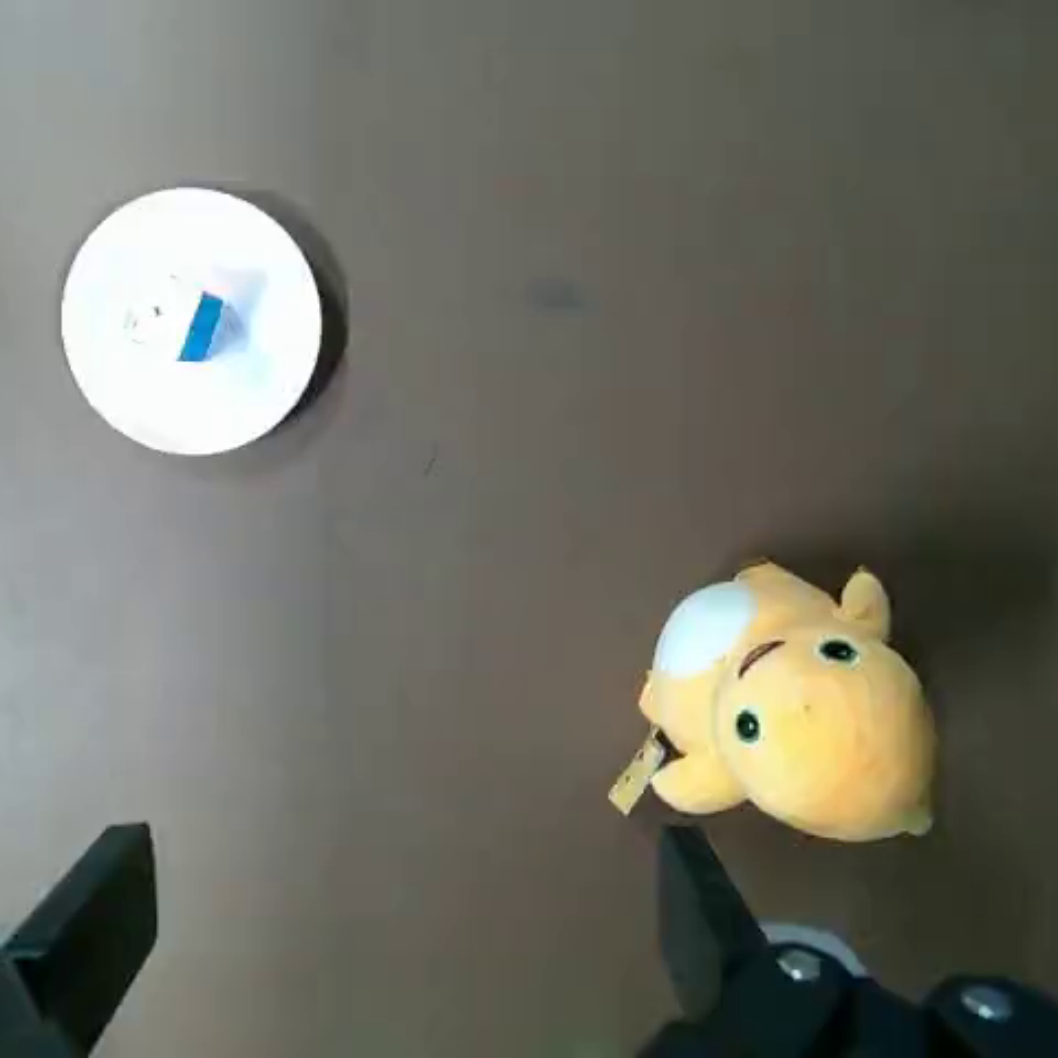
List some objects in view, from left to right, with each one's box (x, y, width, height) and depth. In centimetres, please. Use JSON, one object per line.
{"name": "white round plate", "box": [62, 187, 260, 269], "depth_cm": 56.4}
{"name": "yellow plush toy", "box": [611, 562, 326, 280], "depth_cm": 42.5}

